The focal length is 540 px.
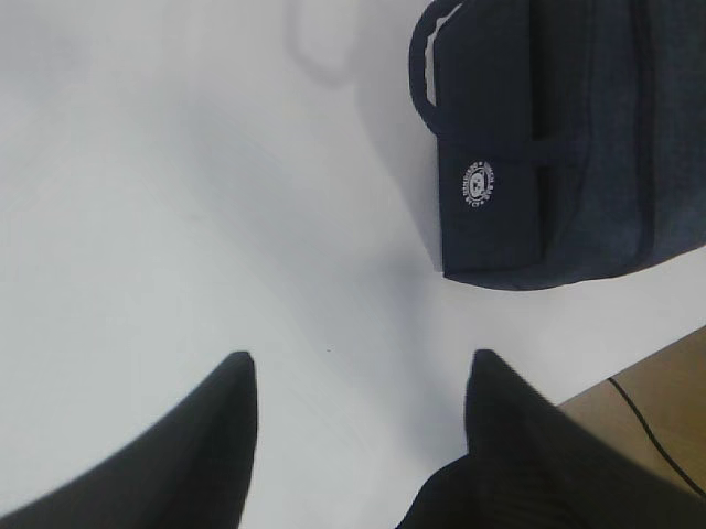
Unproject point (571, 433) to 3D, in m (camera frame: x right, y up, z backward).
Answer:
(0.033, -0.029, -0.083)

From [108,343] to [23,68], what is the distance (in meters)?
0.222

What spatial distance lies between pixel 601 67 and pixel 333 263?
0.785ft

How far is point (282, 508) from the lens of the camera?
0.411 metres

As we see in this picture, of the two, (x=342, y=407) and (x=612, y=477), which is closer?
(x=612, y=477)

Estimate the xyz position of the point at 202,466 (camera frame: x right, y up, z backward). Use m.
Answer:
(-0.023, -0.033, -0.083)

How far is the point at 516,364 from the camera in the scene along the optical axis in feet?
1.514

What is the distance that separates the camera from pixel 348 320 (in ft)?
1.445

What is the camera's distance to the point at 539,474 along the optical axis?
7.7 cm

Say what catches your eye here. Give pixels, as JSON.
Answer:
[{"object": "wooden floor", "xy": [651, 419]}]

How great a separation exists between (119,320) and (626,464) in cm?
39.7

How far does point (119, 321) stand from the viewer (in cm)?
40.9

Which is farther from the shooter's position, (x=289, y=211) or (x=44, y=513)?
(x=289, y=211)

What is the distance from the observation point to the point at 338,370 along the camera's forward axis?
0.433 meters

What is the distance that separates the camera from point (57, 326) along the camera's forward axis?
40.1cm

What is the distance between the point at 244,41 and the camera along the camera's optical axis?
1.501 ft

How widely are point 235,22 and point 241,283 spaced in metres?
0.220

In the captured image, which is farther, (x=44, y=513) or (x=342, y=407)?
(x=342, y=407)
